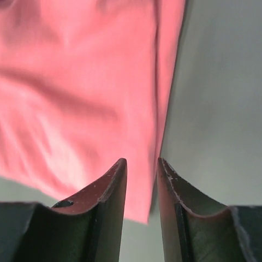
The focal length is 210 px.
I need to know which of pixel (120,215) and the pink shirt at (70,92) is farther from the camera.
the pink shirt at (70,92)
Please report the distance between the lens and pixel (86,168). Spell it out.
twenty-three centimetres
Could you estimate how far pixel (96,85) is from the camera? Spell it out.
twenty centimetres
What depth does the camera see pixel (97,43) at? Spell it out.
eighteen centimetres
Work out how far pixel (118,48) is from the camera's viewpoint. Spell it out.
eighteen centimetres
